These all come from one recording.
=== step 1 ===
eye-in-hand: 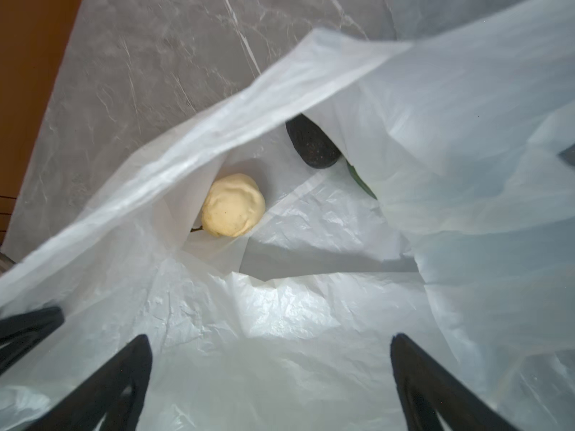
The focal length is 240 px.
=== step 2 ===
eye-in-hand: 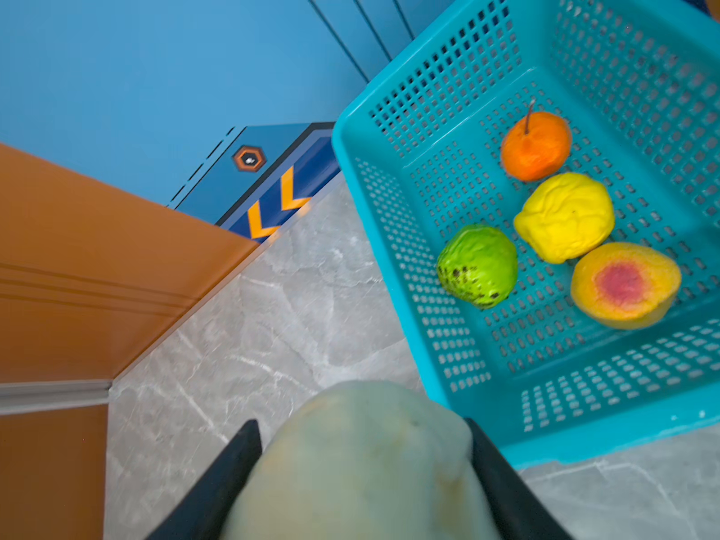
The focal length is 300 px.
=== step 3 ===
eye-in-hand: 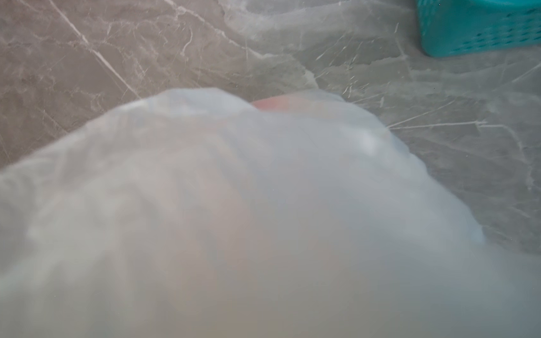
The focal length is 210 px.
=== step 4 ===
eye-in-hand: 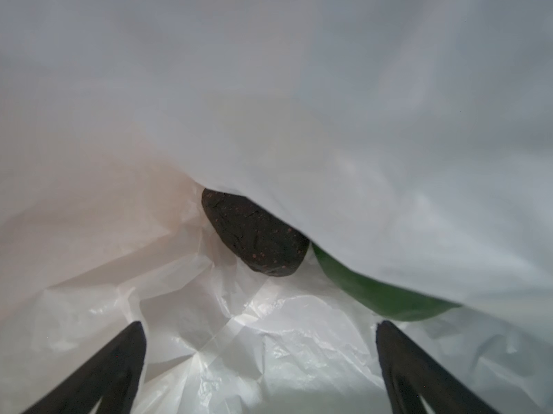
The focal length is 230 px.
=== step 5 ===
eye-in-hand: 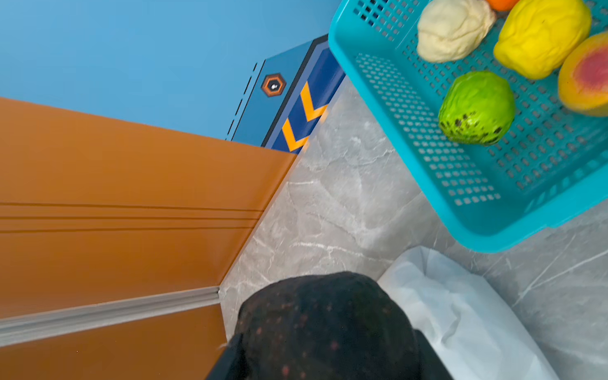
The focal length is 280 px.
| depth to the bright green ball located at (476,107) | 25.9 cm |
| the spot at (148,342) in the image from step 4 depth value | 20.6 cm |
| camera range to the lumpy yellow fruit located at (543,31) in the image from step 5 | 22.2 cm |
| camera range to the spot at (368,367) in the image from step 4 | 17.1 cm |
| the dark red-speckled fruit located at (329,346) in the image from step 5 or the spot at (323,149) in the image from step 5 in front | The dark red-speckled fruit located at (329,346) in the image from step 5 |
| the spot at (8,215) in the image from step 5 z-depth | 54.1 cm |
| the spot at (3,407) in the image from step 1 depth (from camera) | 13.4 cm |
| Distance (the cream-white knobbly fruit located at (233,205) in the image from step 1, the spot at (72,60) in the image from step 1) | 51.6 cm |
